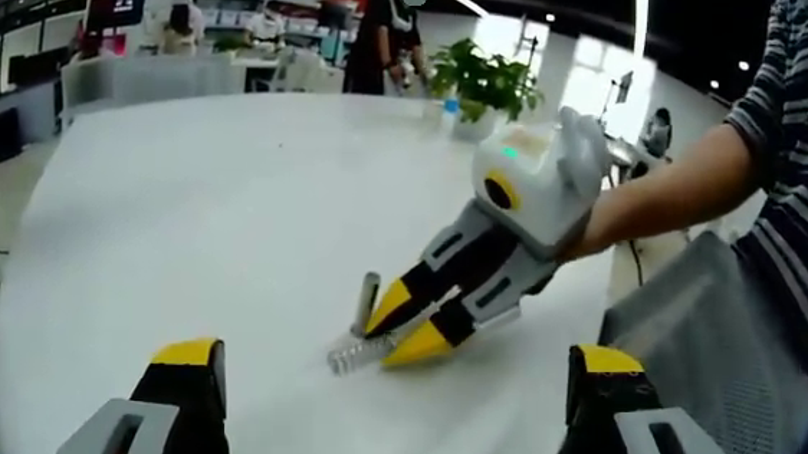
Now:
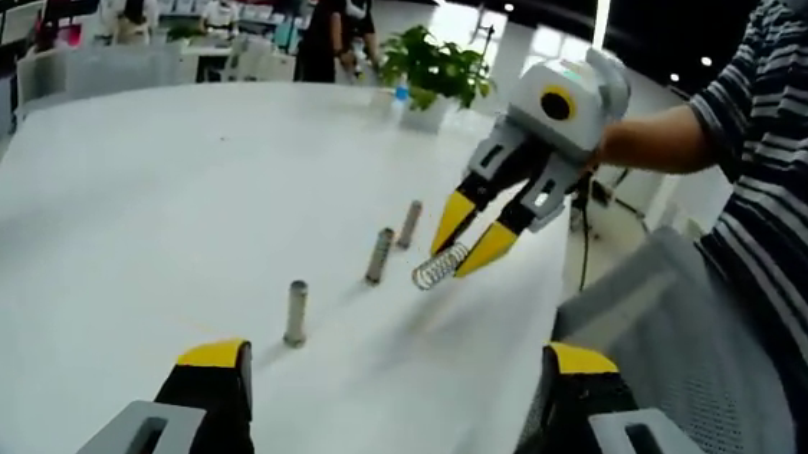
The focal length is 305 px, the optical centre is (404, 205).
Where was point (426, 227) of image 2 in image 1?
hidden
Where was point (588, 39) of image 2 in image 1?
[629, 48]
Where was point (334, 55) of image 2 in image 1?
[382, 67]
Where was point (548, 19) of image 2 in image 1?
[589, 28]
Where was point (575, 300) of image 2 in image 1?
[623, 304]
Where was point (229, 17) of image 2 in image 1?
[274, 30]
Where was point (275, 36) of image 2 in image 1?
[321, 49]
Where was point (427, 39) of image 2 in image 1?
[475, 52]
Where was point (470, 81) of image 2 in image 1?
[518, 92]
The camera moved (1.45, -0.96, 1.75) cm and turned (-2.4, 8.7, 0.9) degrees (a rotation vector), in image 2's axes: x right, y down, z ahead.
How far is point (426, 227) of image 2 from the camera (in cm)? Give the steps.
In image 1: hidden, so can't triangulate
Estimated depth ≈ 40.1 cm
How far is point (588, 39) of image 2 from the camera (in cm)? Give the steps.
In image 1: (629, 48)
Lens distortion: too large to triangulate
Estimated depth ≈ 363.2 cm
